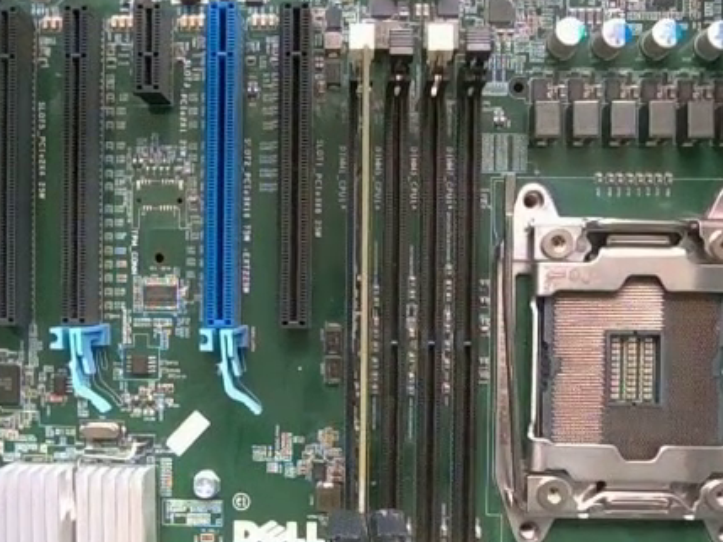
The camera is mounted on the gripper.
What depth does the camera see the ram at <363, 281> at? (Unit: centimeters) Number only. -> 18.5
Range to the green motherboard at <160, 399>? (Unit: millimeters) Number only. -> 188
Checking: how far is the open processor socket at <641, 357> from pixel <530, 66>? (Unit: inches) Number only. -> 3.5
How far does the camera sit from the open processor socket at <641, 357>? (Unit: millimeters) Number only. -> 190
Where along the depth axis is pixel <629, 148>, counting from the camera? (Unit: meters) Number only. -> 0.194
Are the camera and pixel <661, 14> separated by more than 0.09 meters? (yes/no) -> yes
